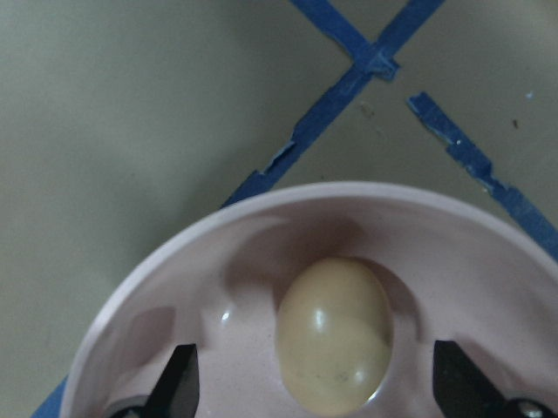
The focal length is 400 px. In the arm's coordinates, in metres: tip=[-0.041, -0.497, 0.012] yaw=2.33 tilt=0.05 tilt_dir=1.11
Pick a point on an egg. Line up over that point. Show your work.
Egg: pixel (334, 317)
Where the gripper would land: (312, 354)
Error right in the picture ≈ 0.005 m
Error up in the picture ≈ 0.024 m
Picture right, in the arm's axes = (cos(yaw), sin(yaw)) = (cos(2.33), sin(2.33)) = (-0.688, 0.725)
Picture up, in the arm's axes = (-sin(yaw), cos(yaw)) = (-0.725, -0.688)
Move = error right × picture right + error up × picture up = 0.005 × (-0.688, 0.725) + 0.024 × (-0.725, -0.688) = (-0.021, -0.013) m
Goal = tip + move = (-0.041, -0.497) + (-0.021, -0.013) = (-0.062, -0.510) m
Distance to move = √((-0.021)² + (-0.013)²) = 0.025 m
Lined up before the move (within 0.02 m)? 0.025 ≥ 0.02, so no
